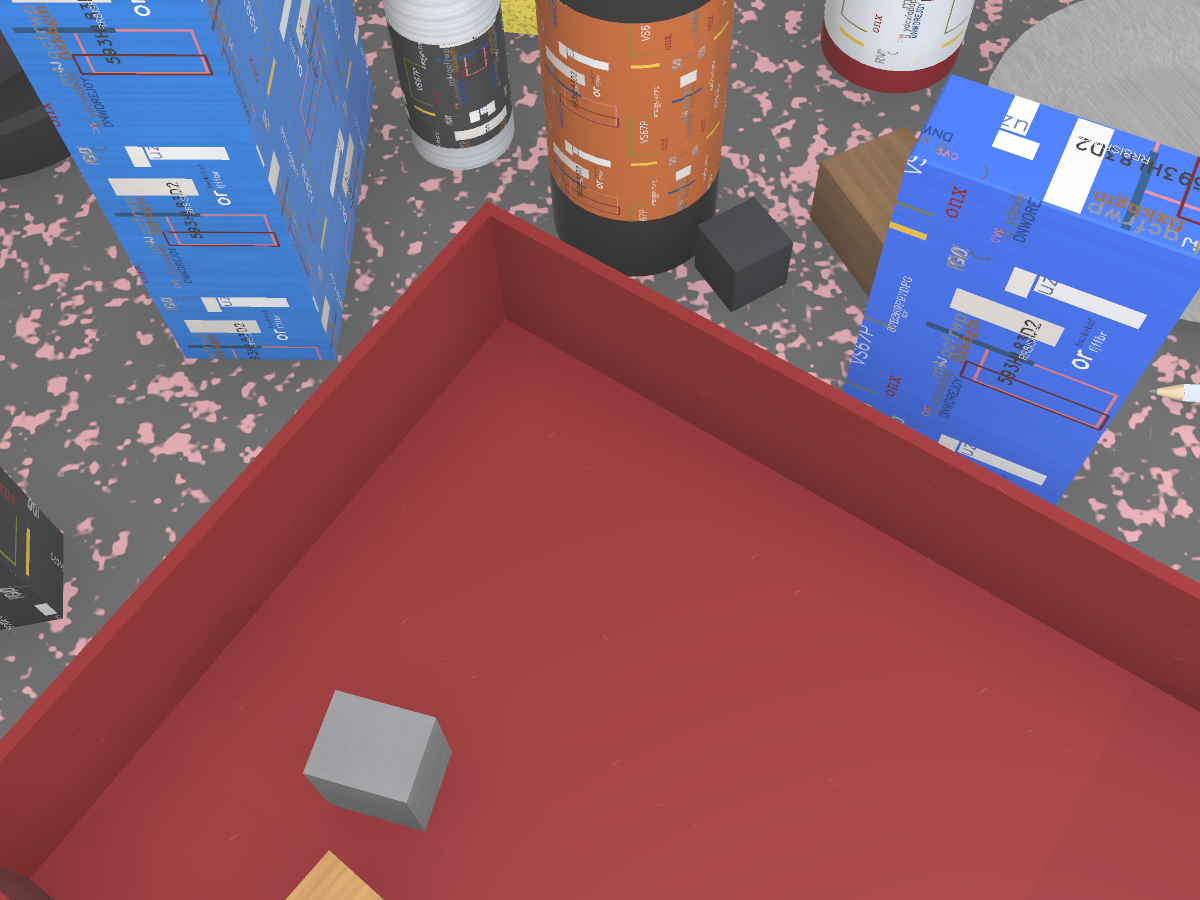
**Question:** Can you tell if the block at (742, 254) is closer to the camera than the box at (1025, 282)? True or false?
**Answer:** false

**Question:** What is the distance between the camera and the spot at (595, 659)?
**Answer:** 0.496 meters

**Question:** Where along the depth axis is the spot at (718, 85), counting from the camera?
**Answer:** 0.506 meters

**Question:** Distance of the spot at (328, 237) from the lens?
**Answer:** 0.551 meters

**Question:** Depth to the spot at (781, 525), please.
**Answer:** 0.522 meters

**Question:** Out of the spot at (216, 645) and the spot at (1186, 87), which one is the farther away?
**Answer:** the spot at (1186, 87)

